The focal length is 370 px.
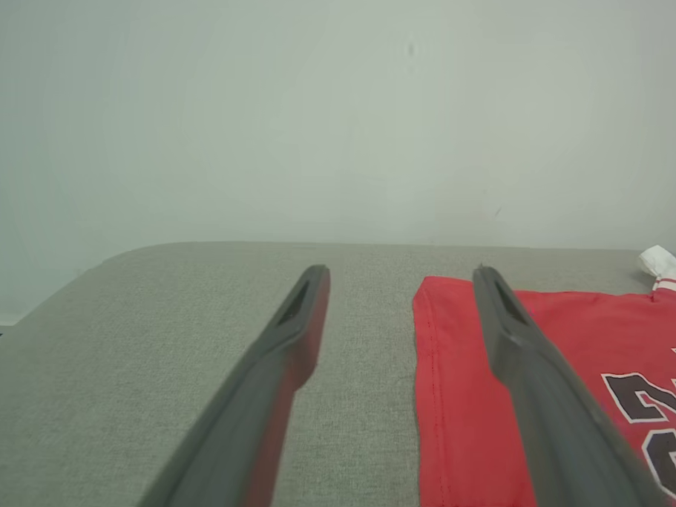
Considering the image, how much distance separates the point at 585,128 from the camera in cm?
56.3

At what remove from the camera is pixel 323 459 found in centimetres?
22.6

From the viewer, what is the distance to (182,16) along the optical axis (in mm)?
548

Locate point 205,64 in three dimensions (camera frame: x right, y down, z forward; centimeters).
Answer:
(-20.4, -29.4, 57.6)

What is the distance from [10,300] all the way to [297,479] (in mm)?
882

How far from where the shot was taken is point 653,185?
0.595 metres

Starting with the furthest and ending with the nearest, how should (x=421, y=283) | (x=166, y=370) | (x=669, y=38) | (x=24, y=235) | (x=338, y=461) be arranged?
(x=24, y=235) > (x=669, y=38) > (x=421, y=283) > (x=166, y=370) > (x=338, y=461)

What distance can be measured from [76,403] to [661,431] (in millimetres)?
406

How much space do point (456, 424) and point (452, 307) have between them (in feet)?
0.359

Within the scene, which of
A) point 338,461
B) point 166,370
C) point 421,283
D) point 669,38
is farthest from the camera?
point 669,38

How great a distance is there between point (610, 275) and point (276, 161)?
0.528m

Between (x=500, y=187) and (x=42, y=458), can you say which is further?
(x=500, y=187)

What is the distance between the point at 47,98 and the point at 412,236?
654mm

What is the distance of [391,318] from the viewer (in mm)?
330

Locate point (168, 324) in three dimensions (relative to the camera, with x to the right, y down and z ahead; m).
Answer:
(-0.152, 0.064, 0.354)

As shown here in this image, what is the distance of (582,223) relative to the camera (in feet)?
2.102

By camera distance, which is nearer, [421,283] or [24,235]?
[421,283]

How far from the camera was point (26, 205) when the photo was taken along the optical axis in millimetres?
710

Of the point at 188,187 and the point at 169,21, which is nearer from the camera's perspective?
the point at 169,21

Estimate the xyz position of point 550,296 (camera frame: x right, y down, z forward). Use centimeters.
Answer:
(21.5, 4.4, 34.2)

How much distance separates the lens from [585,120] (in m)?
0.558

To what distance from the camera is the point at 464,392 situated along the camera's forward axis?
248 mm

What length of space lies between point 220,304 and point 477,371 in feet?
0.815
